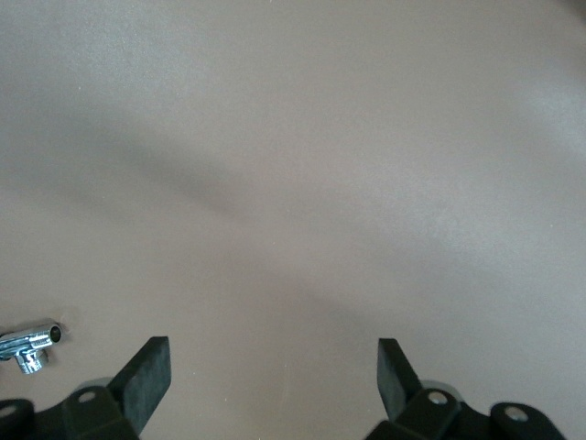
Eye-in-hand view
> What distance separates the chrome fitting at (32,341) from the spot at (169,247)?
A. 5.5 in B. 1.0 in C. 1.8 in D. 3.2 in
A
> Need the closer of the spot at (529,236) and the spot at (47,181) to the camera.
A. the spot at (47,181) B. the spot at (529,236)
A
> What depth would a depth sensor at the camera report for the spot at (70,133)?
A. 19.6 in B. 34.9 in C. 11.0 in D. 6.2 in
C
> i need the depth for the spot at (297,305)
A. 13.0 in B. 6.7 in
A
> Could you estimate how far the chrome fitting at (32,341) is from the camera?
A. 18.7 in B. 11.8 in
B
